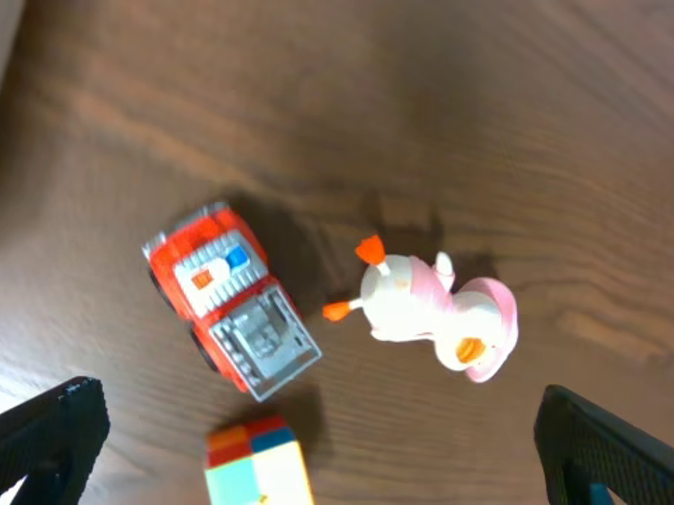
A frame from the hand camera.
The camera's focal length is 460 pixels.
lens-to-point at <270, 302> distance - 21 centimeters
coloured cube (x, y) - <260, 463>
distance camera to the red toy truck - 22 centimeters
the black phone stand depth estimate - no black phone stand visible
